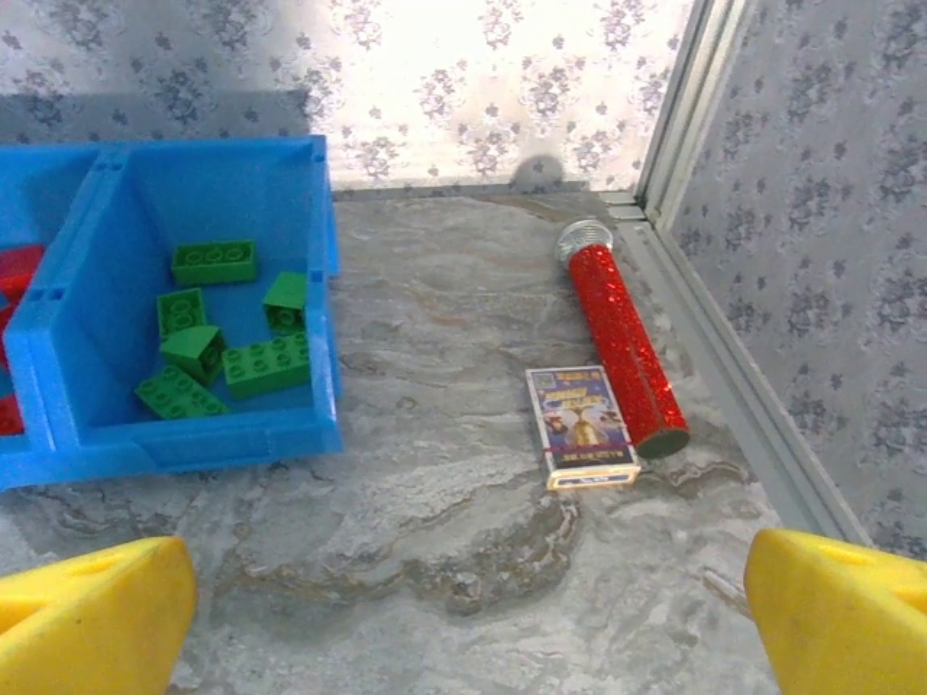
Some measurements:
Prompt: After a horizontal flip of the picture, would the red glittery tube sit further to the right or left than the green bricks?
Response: left

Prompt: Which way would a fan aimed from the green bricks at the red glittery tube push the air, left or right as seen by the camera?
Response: right

